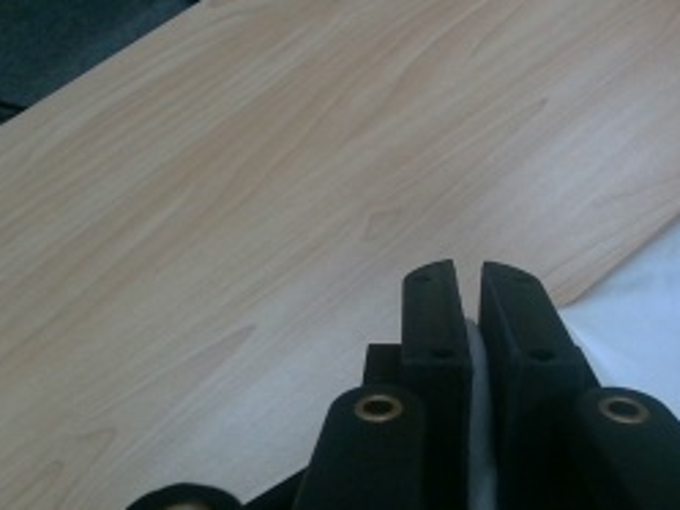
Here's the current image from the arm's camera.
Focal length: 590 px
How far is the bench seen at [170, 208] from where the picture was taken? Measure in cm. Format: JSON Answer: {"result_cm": 30.6}
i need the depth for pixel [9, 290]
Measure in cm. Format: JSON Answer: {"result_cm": 30.7}
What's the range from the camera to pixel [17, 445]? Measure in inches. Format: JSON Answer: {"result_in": 10.7}
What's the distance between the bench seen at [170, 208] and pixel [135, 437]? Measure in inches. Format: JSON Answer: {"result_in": 4.4}
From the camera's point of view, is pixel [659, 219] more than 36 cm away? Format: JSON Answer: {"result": false}
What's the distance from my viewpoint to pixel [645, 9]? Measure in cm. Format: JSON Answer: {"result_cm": 29.1}
